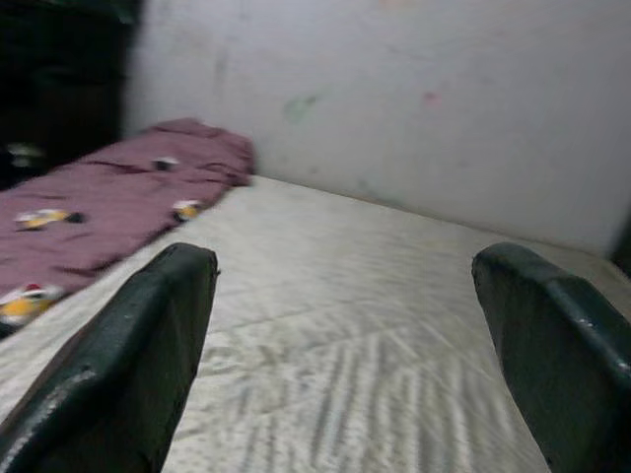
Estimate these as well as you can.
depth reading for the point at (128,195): 101.3 cm
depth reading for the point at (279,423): 51.4 cm
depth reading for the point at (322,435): 51.0 cm
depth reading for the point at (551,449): 7.3 cm
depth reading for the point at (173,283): 7.5 cm
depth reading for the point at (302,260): 90.9 cm
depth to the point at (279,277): 83.1 cm
